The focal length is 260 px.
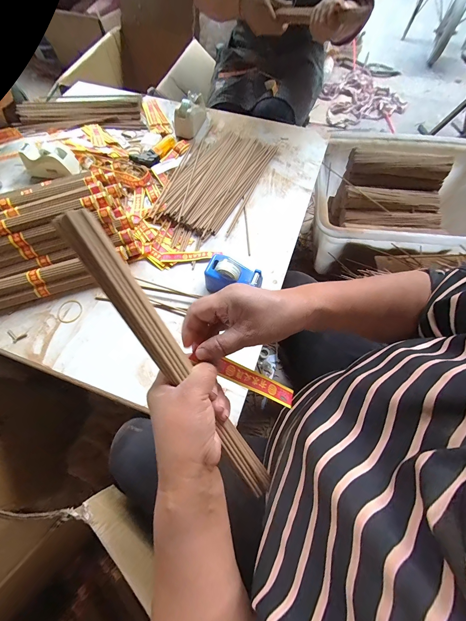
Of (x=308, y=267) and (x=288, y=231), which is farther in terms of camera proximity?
(x=308, y=267)

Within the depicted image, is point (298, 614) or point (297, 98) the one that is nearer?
point (298, 614)

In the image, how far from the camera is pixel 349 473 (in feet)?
0.603

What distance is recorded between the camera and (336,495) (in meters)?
0.176

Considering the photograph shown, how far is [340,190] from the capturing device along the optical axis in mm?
920

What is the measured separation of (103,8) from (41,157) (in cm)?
157.3

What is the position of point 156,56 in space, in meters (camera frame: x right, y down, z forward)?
(-0.310, -1.023, 1.036)

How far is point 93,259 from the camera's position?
0.199 meters

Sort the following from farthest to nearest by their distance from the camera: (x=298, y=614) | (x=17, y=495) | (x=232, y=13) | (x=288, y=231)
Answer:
(x=232, y=13) → (x=17, y=495) → (x=288, y=231) → (x=298, y=614)

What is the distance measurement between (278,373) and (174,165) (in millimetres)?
669

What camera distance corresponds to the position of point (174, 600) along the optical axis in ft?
0.602

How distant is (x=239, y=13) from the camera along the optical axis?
2.263 ft

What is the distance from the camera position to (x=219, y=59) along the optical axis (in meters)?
0.852

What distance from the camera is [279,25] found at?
67.1cm

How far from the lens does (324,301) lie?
24.8 cm

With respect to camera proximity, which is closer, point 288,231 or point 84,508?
point 84,508

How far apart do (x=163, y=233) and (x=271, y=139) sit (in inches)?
16.02

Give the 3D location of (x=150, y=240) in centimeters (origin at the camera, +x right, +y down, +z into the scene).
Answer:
(-16.9, -14.4, 52.6)

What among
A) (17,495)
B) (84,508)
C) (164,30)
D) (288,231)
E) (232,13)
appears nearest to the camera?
(84,508)

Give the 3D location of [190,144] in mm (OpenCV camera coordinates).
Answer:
(-110, -431, 666)

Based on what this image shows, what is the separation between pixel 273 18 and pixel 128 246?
0.716 meters

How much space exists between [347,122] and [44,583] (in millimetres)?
2046

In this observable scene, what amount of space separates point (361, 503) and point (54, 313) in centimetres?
52.2
